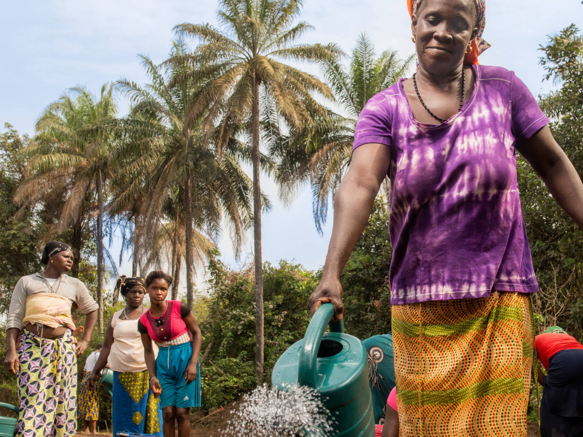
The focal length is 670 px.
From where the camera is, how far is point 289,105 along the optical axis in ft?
69.5

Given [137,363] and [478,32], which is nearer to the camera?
[478,32]

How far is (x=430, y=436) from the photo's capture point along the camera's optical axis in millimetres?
1816

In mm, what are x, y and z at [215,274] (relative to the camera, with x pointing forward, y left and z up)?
(23918, 2652, -1982)

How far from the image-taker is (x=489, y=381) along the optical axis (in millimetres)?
1794

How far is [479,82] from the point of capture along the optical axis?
2022mm

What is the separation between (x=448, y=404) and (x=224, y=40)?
68.2 ft

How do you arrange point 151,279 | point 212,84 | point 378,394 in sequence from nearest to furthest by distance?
point 378,394 < point 151,279 < point 212,84

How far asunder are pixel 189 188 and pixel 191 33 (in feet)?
20.3

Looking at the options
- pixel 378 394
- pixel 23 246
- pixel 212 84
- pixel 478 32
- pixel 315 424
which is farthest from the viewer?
pixel 23 246

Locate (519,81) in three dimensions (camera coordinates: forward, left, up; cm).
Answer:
(207, -72, 43)

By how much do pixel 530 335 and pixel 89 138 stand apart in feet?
93.1

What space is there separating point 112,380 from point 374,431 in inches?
214

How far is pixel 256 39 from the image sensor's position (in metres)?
21.7

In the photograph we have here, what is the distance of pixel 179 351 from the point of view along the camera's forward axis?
5792mm

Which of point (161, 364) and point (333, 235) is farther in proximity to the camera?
point (161, 364)

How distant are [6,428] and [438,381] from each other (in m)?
4.93

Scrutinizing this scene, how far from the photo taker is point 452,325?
1840mm

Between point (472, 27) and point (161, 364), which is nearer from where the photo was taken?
point (472, 27)

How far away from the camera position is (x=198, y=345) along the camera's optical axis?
19.8ft

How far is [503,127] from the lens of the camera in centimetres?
194

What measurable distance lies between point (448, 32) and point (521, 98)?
31cm

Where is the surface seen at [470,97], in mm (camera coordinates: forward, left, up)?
(1988, -537, 362)
